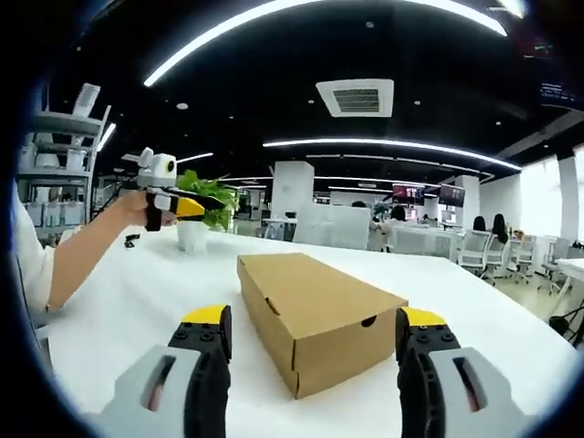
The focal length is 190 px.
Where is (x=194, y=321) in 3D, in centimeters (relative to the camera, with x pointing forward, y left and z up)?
(7.4, 5.5, -4.9)

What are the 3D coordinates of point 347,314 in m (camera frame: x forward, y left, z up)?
(0.176, -0.041, -0.092)

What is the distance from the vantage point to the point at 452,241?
842 mm

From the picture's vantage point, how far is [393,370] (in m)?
0.17

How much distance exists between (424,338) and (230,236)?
127.9 cm

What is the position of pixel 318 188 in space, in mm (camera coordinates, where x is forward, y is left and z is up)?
(5184, -310, 941)

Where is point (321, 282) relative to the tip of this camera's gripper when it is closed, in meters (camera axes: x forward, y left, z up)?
(0.143, -0.011, -0.031)

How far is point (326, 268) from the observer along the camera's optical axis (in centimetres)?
34.4

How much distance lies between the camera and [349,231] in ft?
3.70

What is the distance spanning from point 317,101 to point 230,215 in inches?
96.96

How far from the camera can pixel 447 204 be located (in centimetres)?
270.2

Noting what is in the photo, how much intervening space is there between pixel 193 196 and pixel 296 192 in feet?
15.40

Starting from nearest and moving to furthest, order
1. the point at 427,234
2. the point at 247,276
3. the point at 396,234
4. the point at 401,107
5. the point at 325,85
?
the point at 247,276 < the point at 427,234 < the point at 396,234 < the point at 325,85 < the point at 401,107

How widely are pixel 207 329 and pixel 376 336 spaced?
7.18 inches

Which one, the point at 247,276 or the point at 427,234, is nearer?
the point at 247,276

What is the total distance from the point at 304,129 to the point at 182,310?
144.91 inches

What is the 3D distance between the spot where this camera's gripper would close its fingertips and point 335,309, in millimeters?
71

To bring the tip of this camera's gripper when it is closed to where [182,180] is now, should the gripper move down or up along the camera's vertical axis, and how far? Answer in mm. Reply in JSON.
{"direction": "up", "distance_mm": 226}

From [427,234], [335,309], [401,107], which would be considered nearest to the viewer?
[335,309]

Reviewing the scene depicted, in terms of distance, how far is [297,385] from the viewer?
13.9 cm

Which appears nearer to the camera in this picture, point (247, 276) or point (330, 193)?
point (247, 276)

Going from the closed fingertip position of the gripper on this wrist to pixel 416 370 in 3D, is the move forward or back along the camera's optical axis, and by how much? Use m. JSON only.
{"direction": "back", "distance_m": 0.077}

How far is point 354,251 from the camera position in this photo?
1.00 m

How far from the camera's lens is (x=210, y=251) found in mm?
755

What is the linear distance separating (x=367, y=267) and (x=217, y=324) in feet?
2.24

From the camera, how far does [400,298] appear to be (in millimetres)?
213

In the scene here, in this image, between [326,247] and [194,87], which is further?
[194,87]
